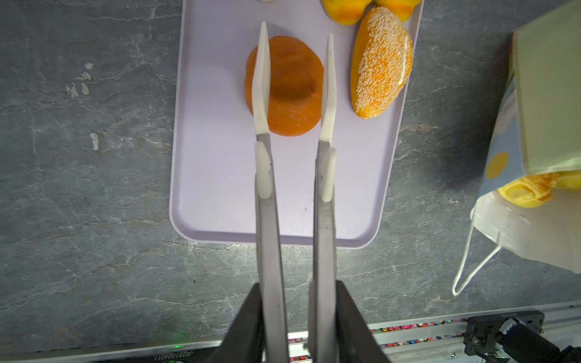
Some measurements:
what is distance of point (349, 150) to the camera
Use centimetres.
Point (349, 150) sits about 27.6cm away.

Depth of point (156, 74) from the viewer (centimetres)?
It's roughly 21.7cm from the lens.

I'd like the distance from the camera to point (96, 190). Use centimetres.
The camera is 22.0cm from point (96, 190).

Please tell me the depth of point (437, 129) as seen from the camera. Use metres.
The camera is 0.307m from point (437, 129).

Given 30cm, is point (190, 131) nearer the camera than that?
yes

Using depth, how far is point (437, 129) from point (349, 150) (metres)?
That's roughly 0.148m.

